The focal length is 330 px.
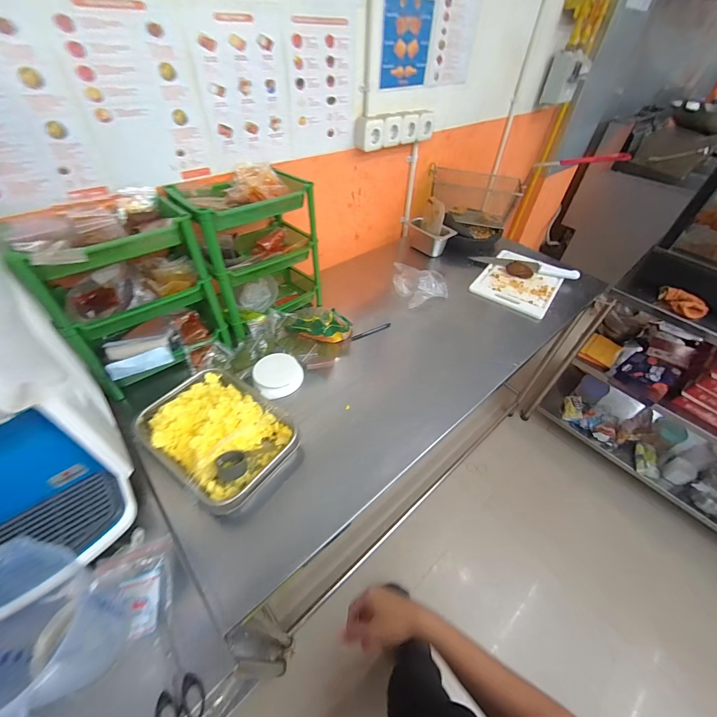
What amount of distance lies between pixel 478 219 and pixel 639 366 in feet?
2.848

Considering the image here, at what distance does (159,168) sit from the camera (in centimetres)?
73.7

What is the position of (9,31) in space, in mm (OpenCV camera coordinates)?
(-542, -508, 511)

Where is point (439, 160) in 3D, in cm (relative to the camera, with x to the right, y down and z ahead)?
(32.3, -79.2, 131.9)

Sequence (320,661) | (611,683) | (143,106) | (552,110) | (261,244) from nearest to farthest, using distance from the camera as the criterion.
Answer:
(143,106), (261,244), (320,661), (611,683), (552,110)

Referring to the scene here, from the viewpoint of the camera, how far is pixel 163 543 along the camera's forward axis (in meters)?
0.556

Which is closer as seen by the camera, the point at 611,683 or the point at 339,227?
the point at 339,227

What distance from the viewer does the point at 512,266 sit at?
1.201 m

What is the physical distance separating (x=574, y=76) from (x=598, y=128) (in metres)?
0.834

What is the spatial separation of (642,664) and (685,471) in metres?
0.830

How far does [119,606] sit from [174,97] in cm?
93.9

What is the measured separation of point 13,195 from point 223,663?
0.885m

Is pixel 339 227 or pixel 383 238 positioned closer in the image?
pixel 339 227

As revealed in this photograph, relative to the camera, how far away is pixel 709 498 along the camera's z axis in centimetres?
135.6

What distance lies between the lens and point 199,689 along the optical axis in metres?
0.451

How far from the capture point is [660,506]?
150.4 centimetres

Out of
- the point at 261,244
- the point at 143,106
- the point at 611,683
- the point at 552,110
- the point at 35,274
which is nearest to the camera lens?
the point at 35,274

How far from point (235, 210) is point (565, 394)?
6.607 ft

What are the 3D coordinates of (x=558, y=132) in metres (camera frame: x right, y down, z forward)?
(1.079, -1.218, 1.772)

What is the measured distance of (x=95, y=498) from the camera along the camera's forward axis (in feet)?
1.715

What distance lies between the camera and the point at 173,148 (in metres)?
0.732

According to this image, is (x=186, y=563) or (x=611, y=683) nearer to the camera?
(x=186, y=563)

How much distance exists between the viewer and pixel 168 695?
439 mm
